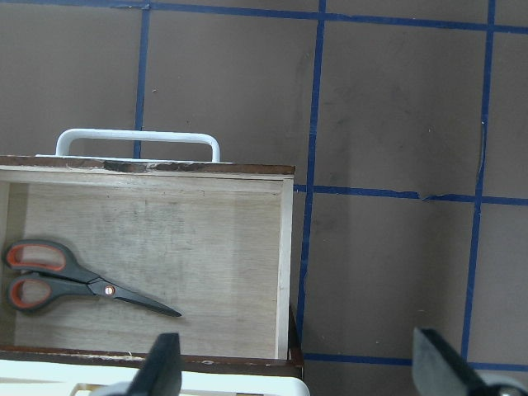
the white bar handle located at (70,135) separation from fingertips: 33.1 cm
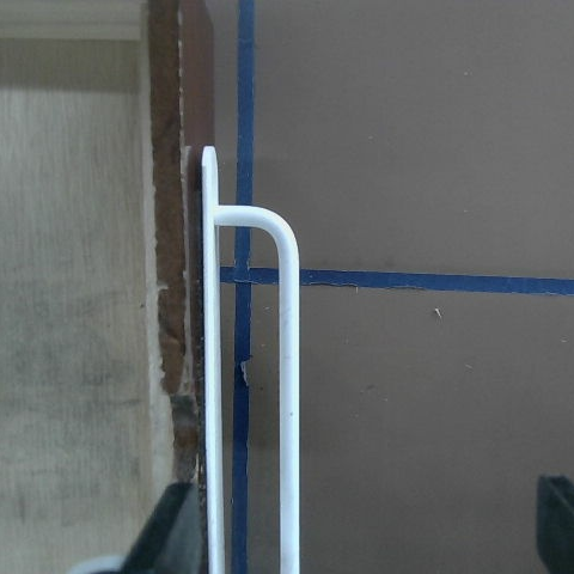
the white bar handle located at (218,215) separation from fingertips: 10.2 cm
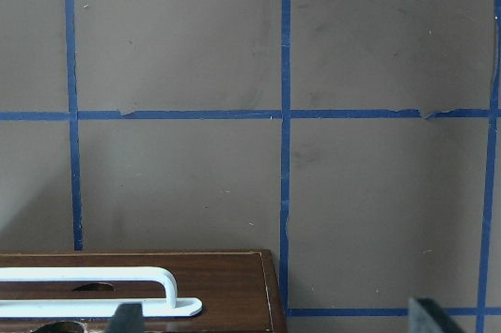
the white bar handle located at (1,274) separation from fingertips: 28.2 cm
